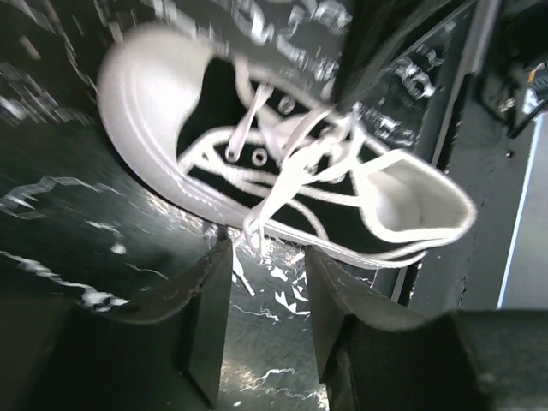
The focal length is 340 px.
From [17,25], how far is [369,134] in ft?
0.84

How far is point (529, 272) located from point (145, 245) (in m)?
0.41

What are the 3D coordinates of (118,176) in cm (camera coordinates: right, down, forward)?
(-9.8, -2.0, 20.7)

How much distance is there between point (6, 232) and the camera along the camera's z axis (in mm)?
181

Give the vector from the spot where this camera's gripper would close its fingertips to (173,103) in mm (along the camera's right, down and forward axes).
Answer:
(-54, -77, 33)

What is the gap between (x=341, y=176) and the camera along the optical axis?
0.612 ft

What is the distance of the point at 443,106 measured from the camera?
0.36 m

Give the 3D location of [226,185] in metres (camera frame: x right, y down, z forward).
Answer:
(-0.028, -0.014, 0.195)

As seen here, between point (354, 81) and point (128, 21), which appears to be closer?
point (354, 81)

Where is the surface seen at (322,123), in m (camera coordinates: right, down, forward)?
(0.026, -0.047, 0.187)

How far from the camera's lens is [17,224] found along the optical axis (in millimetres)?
184

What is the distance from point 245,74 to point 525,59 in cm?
35.8

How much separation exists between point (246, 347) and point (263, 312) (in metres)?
0.03

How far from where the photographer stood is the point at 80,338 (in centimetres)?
3.8

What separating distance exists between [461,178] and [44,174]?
356 mm

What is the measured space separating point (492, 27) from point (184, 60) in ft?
1.23

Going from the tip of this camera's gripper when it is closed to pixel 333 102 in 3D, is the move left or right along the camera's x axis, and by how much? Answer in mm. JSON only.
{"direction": "right", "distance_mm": 29}

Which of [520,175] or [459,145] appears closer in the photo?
[459,145]

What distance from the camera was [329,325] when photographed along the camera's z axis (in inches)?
3.42

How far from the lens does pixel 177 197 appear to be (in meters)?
0.20

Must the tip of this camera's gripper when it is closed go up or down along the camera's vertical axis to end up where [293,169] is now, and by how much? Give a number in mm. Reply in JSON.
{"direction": "up", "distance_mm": 40}

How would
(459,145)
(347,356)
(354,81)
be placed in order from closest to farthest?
1. (347,356)
2. (354,81)
3. (459,145)

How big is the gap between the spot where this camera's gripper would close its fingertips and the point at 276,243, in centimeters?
10.1

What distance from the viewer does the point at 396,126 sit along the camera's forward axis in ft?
1.01

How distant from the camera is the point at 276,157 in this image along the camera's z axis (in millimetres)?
192

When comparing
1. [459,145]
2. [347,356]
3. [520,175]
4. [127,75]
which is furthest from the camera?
[520,175]

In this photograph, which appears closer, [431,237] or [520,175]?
[431,237]
